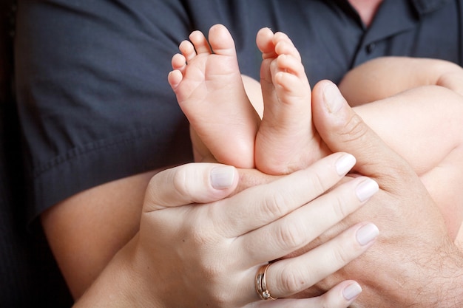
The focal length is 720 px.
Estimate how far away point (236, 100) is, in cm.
39.6
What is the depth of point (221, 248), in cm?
38.1
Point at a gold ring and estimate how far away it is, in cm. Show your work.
Position in the image: (262, 283)
Edge pixels: (261, 266), (265, 300)
Size in pixels = √((265 − 261)² + (300 − 266)²) = 34 px
Actual size ≈ 1.8 cm
Distance from the camera = focal length × actual size ÷ size in pixels = 720 × 1.8 ÷ 34 = 38.1 cm
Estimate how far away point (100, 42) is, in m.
0.461
